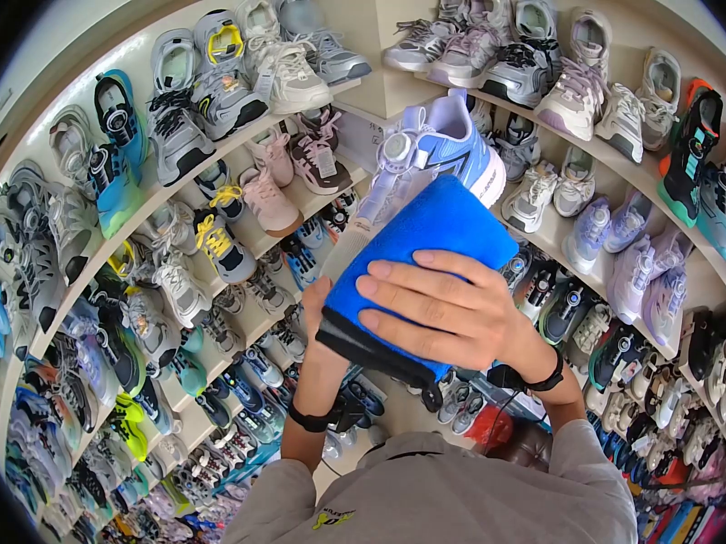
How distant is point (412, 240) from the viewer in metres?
0.187

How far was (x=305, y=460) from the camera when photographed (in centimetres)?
36.7

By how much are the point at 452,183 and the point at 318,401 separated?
310 millimetres

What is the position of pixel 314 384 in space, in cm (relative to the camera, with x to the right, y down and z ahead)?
(-6.3, 14.3, 33.0)

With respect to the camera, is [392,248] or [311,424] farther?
[311,424]

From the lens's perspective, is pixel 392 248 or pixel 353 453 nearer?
pixel 392 248

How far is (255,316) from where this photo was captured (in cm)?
80.8

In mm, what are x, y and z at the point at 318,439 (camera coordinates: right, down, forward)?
(-72, 255, 368)

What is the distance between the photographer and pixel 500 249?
0.631ft

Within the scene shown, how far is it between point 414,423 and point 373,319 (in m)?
1.485

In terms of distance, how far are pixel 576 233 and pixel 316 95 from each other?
2.014 ft

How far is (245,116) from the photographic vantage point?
0.338m

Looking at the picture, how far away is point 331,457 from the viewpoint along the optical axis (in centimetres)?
125.2

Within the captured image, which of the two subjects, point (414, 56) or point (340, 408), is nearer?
point (340, 408)

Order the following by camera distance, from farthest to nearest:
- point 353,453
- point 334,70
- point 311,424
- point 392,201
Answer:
point 353,453 → point 334,70 → point 311,424 → point 392,201

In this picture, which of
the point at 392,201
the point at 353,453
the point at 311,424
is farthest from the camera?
the point at 353,453

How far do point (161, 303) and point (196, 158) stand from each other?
43.5 centimetres

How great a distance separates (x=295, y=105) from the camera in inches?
14.97

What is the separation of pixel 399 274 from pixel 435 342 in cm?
5.1

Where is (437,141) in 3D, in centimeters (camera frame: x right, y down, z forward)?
(6.1, -11.1, 21.2)

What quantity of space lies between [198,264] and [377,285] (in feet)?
1.992

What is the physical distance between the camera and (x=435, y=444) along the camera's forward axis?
48.7 centimetres

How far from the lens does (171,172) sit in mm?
306
